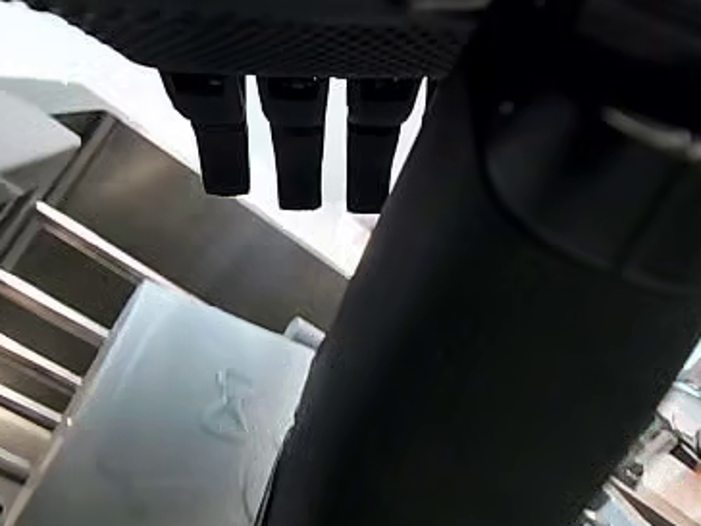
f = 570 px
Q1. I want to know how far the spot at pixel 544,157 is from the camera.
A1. Around 1.8 in

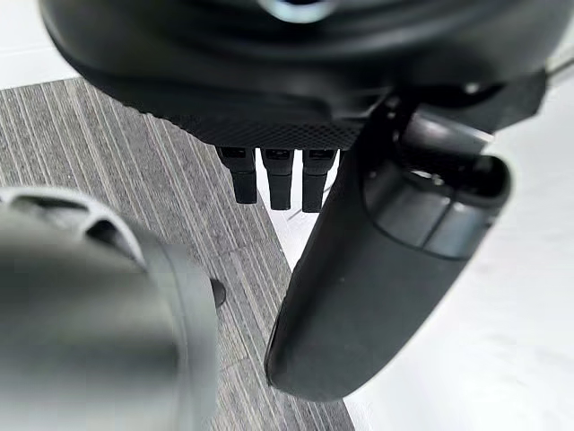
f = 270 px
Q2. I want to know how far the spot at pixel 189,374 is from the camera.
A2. Around 3.6 in

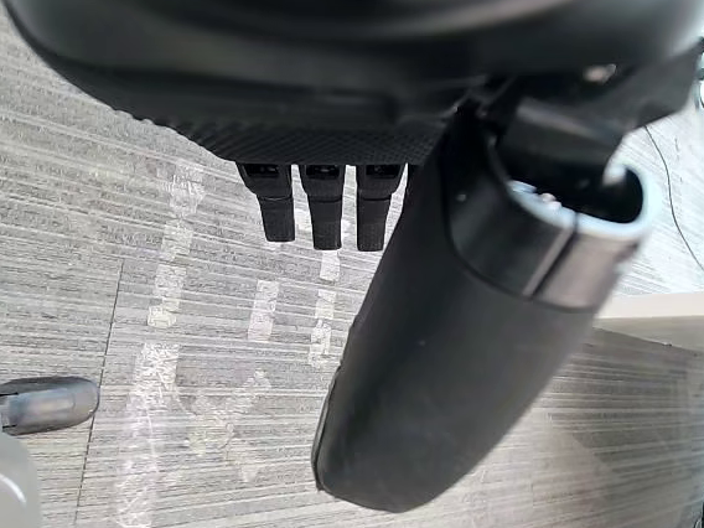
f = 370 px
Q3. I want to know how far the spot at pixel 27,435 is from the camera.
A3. Around 18.3 in

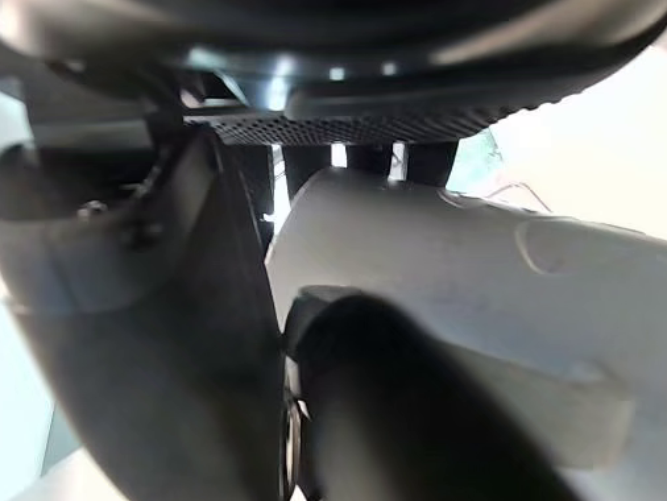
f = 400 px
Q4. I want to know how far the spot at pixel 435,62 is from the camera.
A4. Around 1.9 in

